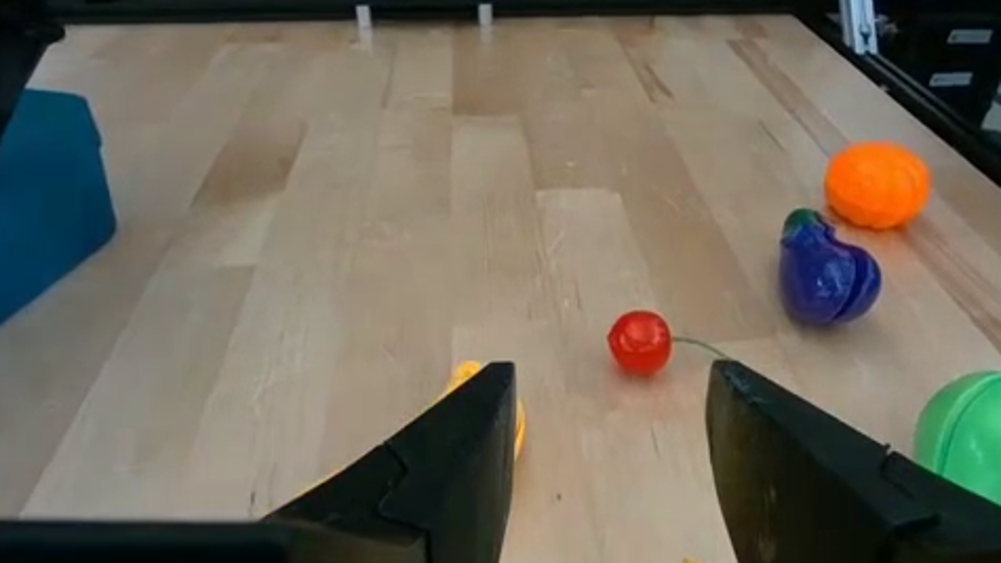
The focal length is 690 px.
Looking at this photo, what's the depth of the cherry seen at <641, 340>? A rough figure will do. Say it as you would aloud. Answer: twenty-six centimetres
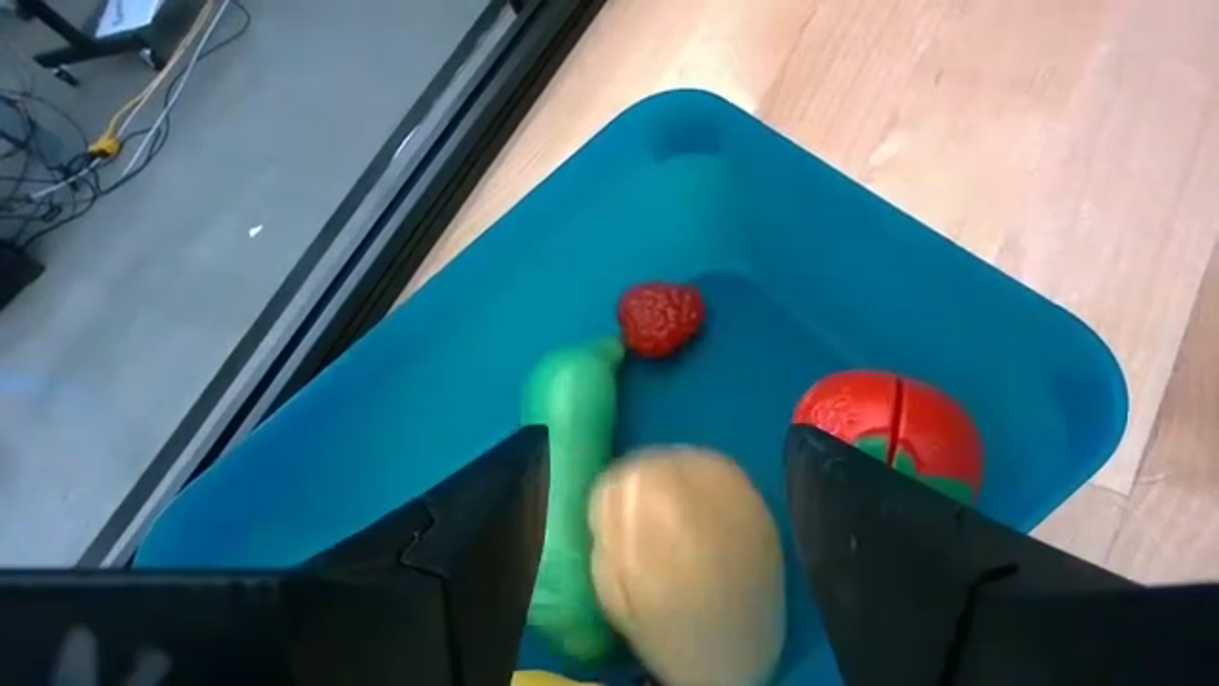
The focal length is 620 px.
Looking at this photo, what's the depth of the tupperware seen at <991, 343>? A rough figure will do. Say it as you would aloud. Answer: twelve centimetres
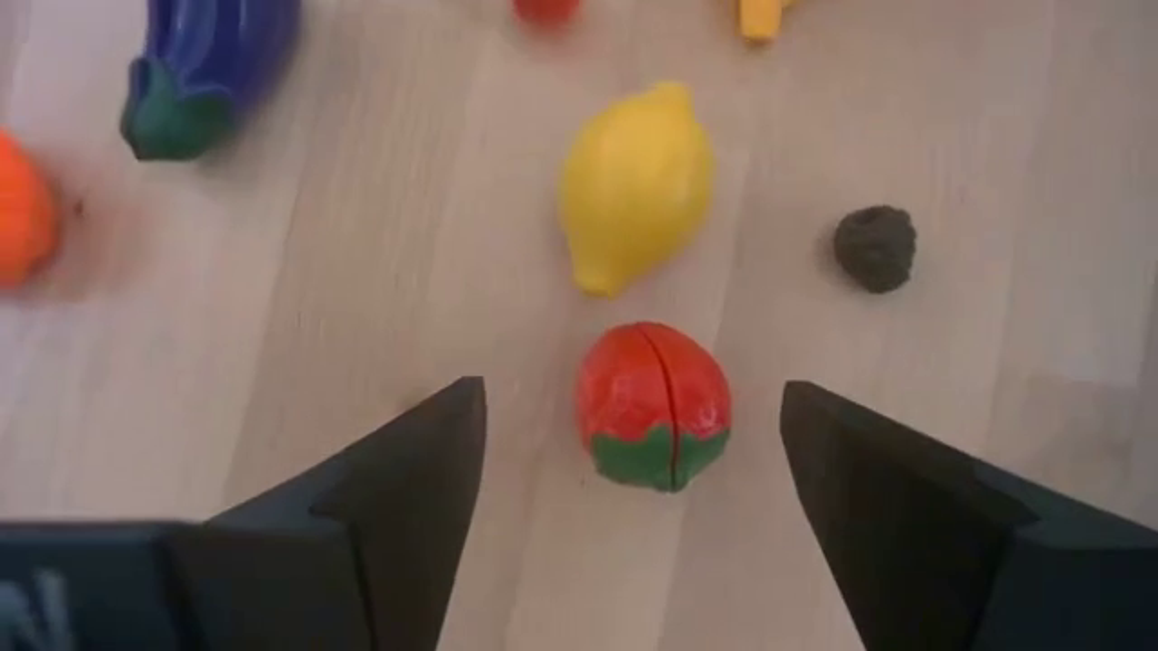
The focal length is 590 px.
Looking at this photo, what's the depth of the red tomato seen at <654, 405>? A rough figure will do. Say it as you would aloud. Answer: fifteen centimetres
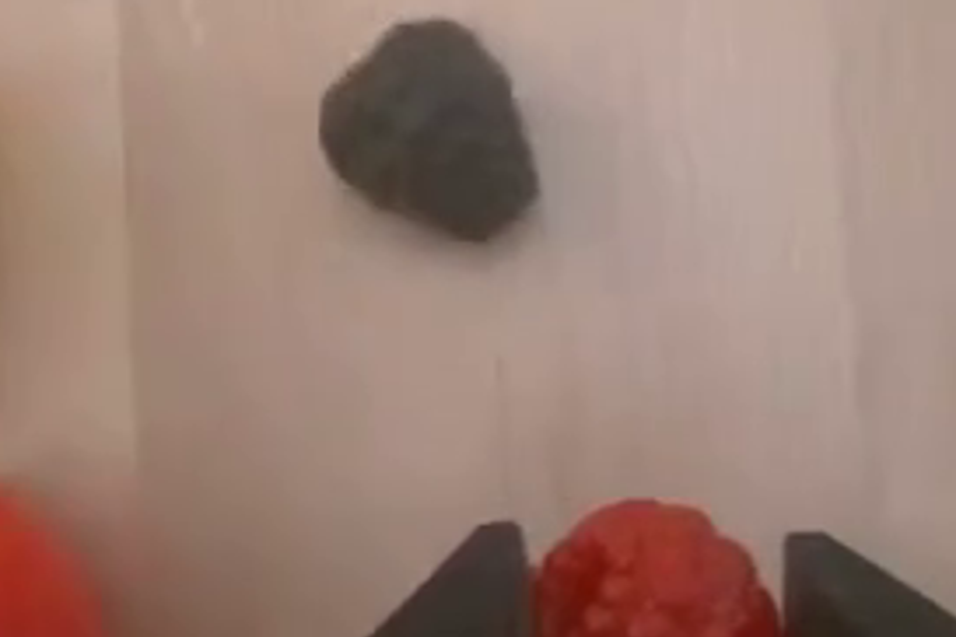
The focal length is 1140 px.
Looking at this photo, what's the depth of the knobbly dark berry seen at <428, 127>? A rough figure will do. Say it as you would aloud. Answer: thirteen centimetres
